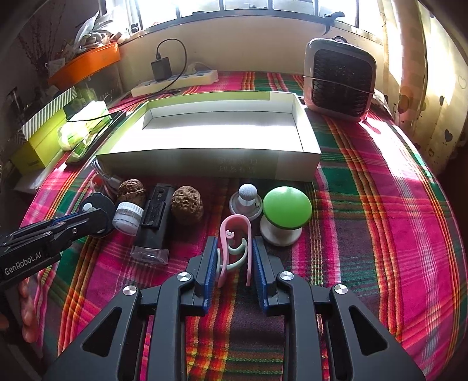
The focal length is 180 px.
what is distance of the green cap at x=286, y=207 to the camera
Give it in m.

The green cap at x=286, y=207 sits about 0.113m away.

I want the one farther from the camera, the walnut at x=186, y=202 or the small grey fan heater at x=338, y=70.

I'd go with the small grey fan heater.

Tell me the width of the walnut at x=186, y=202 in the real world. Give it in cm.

Maybe 2.4cm.

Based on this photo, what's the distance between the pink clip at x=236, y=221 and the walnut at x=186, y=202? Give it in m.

Estimated: 0.040m.

